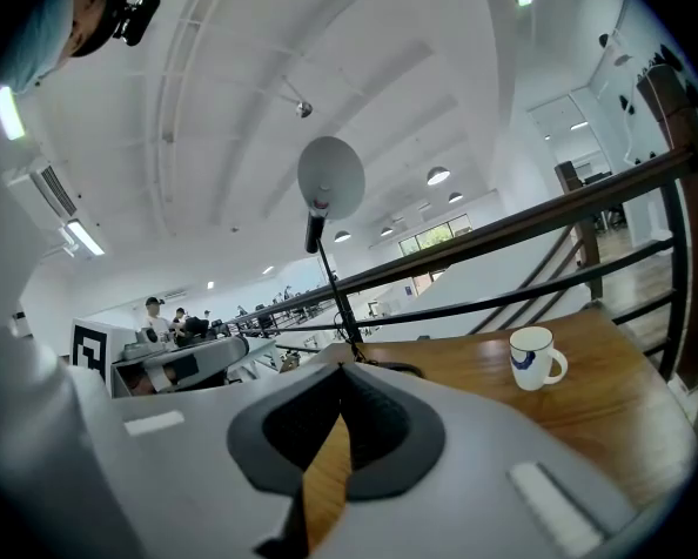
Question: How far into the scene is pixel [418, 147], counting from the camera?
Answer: Roughly 389.0 cm from the viewpoint.

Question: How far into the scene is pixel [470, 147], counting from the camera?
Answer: Roughly 400.2 cm from the viewpoint.

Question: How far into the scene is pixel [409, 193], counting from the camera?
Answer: Roughly 608.1 cm from the viewpoint.

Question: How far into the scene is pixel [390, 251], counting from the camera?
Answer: Roughly 753.8 cm from the viewpoint.

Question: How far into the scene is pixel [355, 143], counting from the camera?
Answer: Roughly 344.7 cm from the viewpoint.

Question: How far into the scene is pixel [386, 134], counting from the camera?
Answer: Roughly 334.2 cm from the viewpoint.

